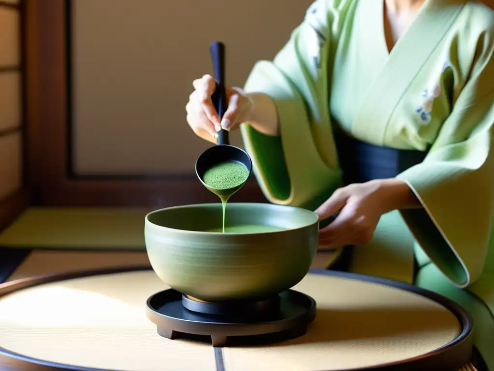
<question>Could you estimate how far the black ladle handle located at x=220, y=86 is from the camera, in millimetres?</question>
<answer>1516 mm</answer>
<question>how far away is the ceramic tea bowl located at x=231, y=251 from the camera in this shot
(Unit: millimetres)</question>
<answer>1197 mm</answer>
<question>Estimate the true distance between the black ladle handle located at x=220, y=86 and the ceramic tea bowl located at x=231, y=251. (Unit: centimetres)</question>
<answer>38.4 cm</answer>
